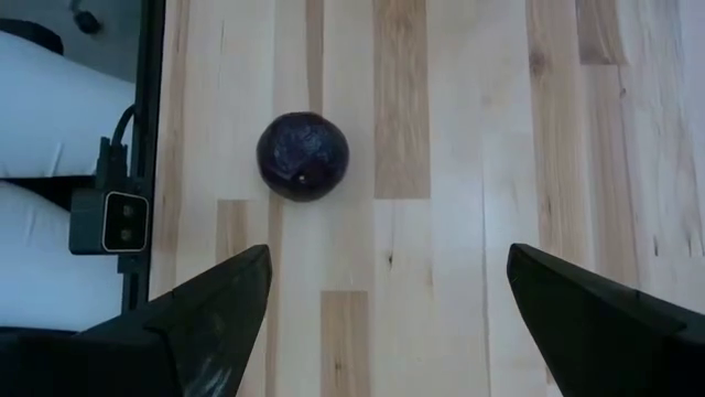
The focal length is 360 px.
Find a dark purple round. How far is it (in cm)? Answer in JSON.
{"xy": [303, 157], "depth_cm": 24.6}
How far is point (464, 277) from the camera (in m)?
0.286
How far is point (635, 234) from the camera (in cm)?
28.7
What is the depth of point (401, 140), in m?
0.300
